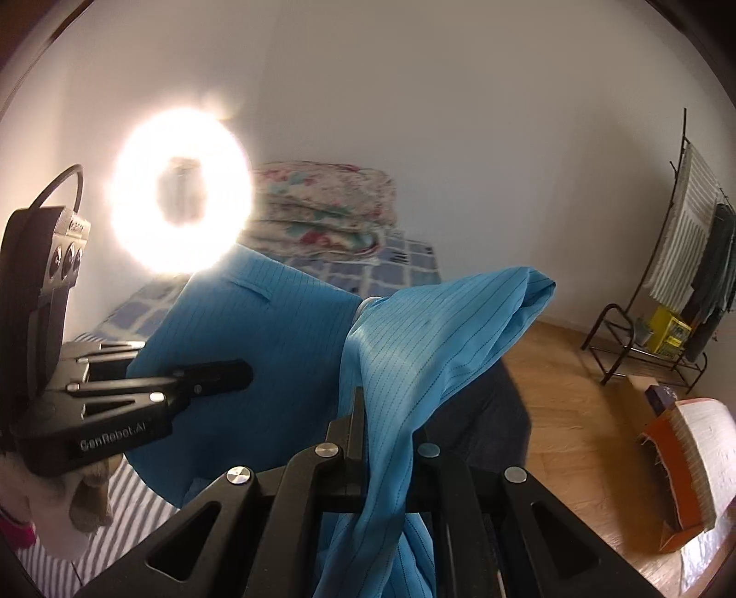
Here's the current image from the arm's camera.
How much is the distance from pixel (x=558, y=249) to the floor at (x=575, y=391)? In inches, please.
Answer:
30.9 inches
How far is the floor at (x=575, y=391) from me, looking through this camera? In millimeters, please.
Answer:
1072 millimeters
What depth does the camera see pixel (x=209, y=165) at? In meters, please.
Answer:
0.342 meters
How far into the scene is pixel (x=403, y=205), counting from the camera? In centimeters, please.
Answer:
130.3 centimeters
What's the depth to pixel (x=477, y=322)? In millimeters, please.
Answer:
87 millimeters
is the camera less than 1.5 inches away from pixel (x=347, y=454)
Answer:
No
